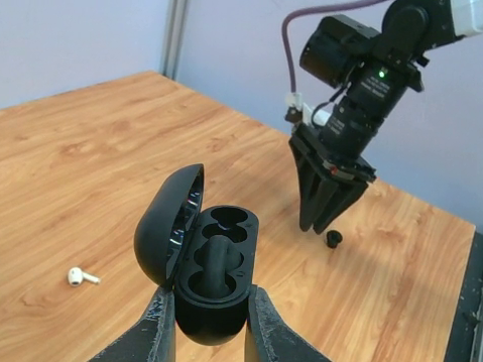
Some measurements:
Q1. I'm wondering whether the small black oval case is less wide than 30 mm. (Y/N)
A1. N.

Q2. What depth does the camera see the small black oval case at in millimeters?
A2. Looking through the camera, the small black oval case is about 140 mm away.

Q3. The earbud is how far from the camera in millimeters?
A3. The earbud lies at roughly 438 mm from the camera.

